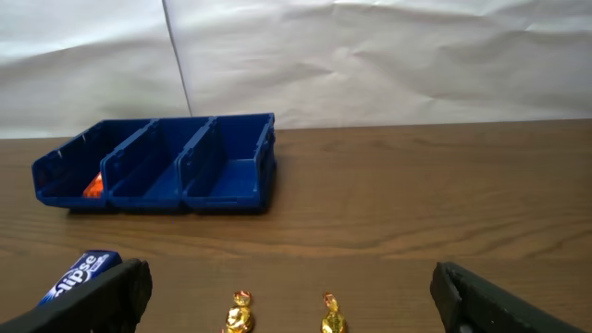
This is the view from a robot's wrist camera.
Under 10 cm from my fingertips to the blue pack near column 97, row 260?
No.
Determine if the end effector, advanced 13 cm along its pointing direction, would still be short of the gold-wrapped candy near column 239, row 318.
No.
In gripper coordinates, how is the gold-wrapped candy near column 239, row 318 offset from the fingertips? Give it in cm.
4.7 cm left, 15.2 cm down, 8.6 cm forward.
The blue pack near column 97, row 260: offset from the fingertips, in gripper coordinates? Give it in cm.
20.0 cm left, 14.9 cm down, 14.4 cm forward.
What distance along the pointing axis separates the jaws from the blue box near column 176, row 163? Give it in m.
0.241 m.
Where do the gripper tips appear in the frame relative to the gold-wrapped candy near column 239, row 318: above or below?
Above.
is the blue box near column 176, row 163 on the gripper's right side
No.
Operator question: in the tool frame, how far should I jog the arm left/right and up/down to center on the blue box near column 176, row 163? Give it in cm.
14.4 cm left, 8.8 cm down.
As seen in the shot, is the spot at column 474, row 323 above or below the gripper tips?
Below.
